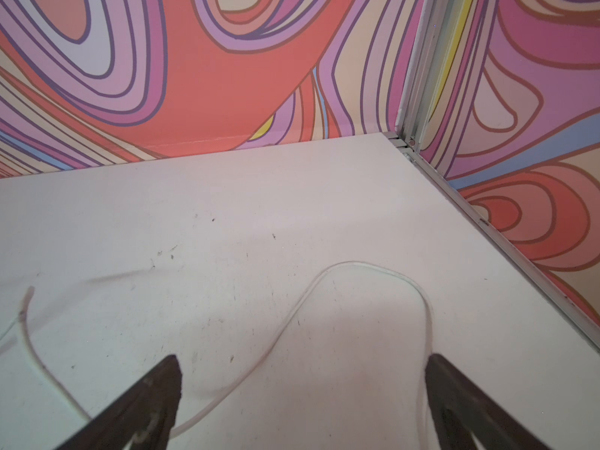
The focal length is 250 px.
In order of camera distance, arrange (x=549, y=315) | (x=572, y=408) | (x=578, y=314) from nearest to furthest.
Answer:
1. (x=572, y=408)
2. (x=549, y=315)
3. (x=578, y=314)

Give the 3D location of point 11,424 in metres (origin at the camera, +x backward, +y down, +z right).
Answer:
(-0.154, 0.111, -0.172)

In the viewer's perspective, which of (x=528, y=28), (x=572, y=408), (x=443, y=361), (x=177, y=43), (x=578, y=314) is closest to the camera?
(x=443, y=361)

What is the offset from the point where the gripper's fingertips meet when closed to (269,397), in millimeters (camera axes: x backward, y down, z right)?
(-63, 50, -22)

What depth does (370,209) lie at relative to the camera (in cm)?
28.0

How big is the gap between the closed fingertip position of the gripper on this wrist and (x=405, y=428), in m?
0.096

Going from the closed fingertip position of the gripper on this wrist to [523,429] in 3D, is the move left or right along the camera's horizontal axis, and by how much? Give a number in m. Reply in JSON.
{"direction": "right", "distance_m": 0.051}

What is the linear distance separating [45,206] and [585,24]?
1.807 ft

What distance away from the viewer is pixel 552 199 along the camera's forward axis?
0.236m

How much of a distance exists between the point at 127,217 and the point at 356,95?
35.8 cm

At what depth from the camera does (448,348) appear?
17.4cm

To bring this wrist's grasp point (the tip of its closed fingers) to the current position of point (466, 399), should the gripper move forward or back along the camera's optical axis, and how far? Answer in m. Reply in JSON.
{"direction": "back", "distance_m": 0.025}

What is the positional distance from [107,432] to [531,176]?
0.356 meters

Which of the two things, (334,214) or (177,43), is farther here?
(177,43)

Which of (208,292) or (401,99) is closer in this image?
(208,292)

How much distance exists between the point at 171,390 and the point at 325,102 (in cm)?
40.0

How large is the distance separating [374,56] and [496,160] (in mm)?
218

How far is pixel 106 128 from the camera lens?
368mm

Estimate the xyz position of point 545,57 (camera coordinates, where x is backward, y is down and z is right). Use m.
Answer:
(-0.226, -0.144, 0.227)

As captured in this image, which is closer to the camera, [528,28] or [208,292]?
[208,292]

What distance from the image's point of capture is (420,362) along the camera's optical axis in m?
0.168

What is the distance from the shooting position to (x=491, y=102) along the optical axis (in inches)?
11.32

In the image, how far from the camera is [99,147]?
38.2 centimetres

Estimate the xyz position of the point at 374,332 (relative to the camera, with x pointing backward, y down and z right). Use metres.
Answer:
(-0.184, 0.074, 0.055)

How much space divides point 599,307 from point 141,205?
1.501ft

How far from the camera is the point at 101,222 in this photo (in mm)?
278

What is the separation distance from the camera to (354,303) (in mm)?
201
